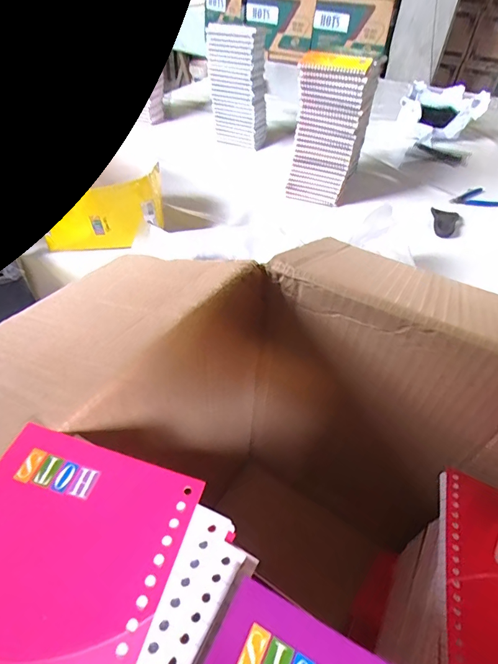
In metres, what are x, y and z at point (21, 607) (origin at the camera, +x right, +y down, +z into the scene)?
(-0.074, 0.090, 0.125)

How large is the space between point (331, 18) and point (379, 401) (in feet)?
7.924

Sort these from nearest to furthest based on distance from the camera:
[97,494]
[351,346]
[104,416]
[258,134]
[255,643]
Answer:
1. [255,643]
2. [97,494]
3. [104,416]
4. [351,346]
5. [258,134]

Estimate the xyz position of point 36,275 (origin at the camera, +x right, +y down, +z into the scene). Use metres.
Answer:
(-0.374, -0.100, 0.674)

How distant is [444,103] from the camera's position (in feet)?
4.099

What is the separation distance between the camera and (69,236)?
2.287 ft

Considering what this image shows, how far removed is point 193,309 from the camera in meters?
0.223

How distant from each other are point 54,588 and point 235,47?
1144 mm

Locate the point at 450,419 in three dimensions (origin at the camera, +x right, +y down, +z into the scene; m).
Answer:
(0.136, 0.059, 0.258)

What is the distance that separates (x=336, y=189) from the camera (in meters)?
0.871

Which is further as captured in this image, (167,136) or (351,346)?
(167,136)

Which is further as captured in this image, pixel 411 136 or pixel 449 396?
pixel 411 136

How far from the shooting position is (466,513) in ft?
0.745

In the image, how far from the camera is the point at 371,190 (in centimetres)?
100.1

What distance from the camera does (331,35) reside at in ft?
6.665

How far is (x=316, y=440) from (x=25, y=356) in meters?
0.261

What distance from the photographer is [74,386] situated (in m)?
0.187

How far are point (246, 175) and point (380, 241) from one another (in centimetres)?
61.6

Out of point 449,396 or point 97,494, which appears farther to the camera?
point 449,396

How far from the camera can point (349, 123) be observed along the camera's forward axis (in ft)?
2.504

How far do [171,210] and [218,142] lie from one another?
15.79 inches

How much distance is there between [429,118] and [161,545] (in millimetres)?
1376

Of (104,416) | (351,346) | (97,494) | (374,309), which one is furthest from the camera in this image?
(351,346)
